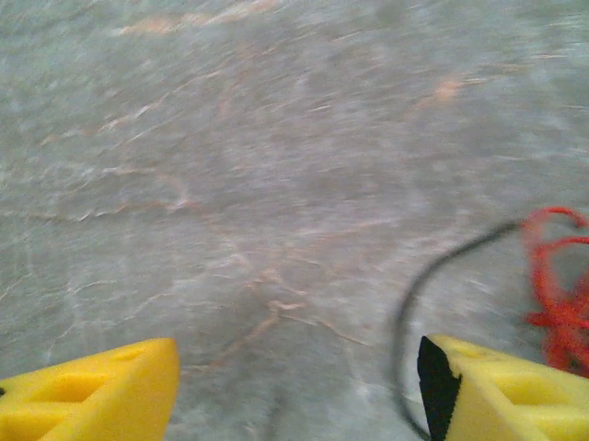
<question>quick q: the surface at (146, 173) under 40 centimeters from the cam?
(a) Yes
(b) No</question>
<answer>a</answer>
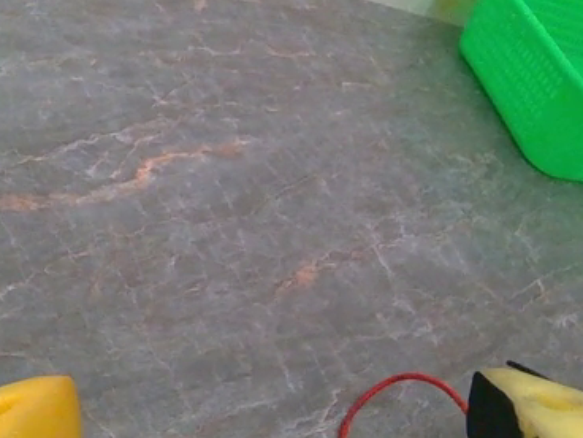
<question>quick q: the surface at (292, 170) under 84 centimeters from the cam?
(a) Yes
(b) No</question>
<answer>a</answer>
